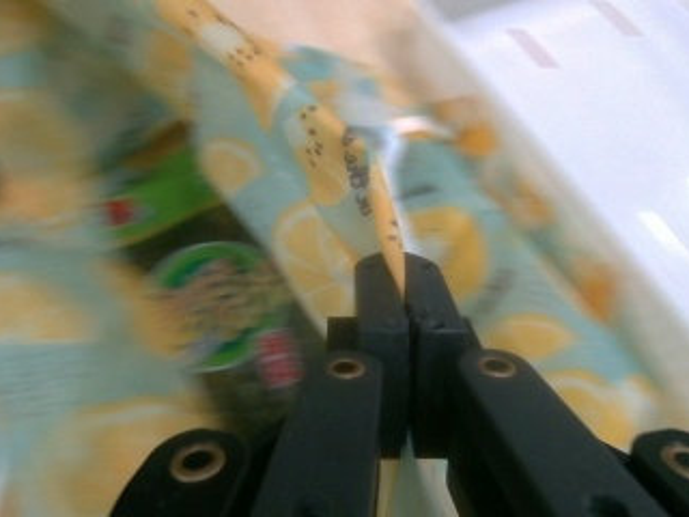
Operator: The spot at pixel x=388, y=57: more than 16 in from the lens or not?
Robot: nope
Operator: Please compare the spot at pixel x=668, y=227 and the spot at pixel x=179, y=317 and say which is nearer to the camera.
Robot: the spot at pixel x=179, y=317
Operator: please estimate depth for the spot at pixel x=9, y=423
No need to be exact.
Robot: 7 in
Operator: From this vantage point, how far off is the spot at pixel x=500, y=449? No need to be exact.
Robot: 2 in
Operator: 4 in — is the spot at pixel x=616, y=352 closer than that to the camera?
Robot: nope
